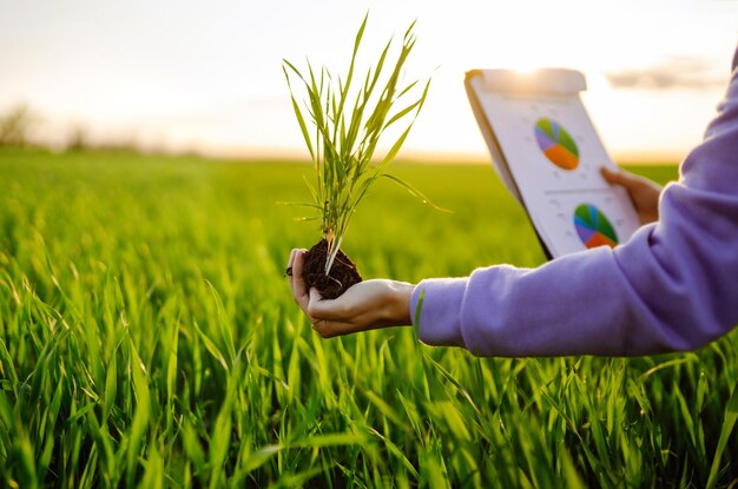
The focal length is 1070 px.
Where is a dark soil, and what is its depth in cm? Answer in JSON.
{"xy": [335, 276], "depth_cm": 126.1}
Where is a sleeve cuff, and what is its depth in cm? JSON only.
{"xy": [439, 311], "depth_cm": 116.5}
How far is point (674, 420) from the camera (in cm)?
156.3
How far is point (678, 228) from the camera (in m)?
1.037
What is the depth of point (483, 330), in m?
1.121
